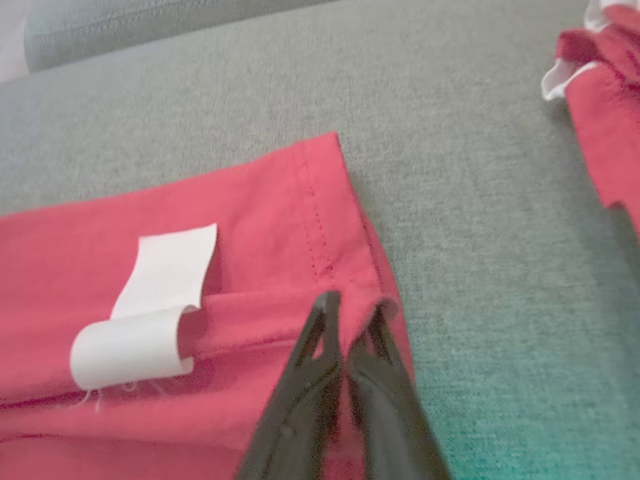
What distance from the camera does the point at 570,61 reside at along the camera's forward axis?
0.476ft

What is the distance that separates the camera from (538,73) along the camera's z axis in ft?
0.554

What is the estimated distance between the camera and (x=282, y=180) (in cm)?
13.9

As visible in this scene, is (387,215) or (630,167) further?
(387,215)

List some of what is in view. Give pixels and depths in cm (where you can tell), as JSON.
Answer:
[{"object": "red garment", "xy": [2, 288], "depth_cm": 13.5}, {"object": "label", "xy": [150, 322]}]

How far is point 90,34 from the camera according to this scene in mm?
409

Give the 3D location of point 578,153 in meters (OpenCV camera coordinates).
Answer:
(0.088, -0.029, 0.142)

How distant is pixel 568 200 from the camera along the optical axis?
132mm

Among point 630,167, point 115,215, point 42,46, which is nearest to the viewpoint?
point 630,167

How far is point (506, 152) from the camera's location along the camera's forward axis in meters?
0.148

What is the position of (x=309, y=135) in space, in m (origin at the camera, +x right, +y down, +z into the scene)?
(-0.004, -0.041, 0.173)

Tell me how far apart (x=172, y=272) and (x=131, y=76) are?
0.164 meters

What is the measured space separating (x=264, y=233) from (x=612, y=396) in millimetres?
103

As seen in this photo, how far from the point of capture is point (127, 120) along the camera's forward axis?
0.209 meters

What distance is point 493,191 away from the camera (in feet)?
0.457

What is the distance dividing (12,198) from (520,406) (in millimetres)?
212

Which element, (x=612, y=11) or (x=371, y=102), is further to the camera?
(x=371, y=102)

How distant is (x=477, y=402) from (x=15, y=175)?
217 millimetres
